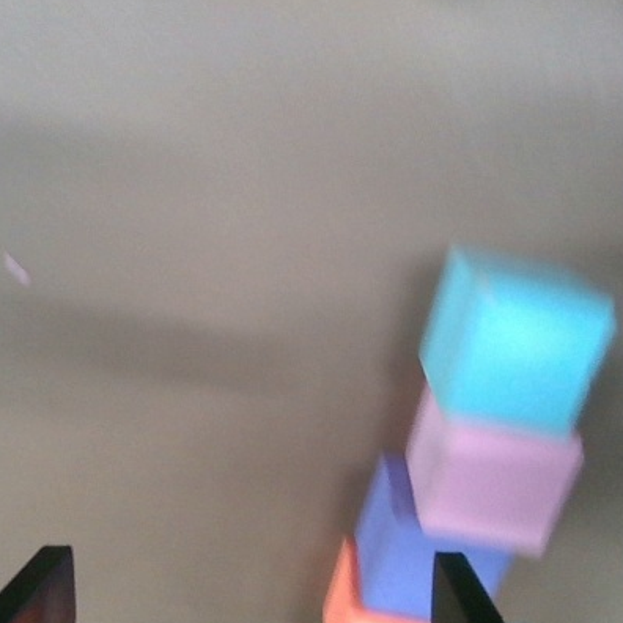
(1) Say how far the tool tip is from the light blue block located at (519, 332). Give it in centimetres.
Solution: 15.6
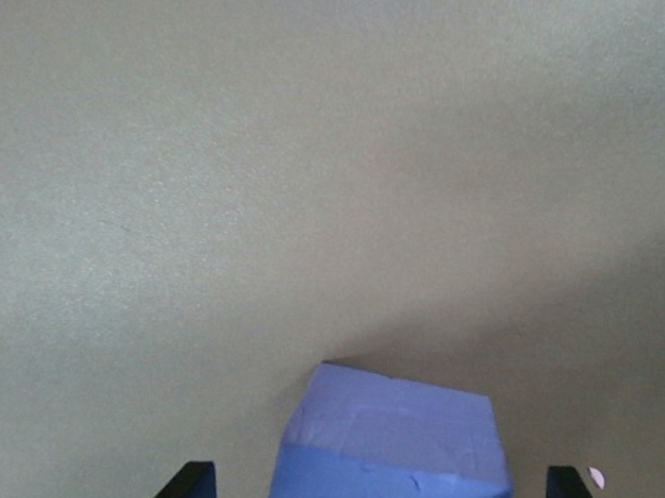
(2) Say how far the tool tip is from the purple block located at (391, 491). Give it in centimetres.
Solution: 2.5
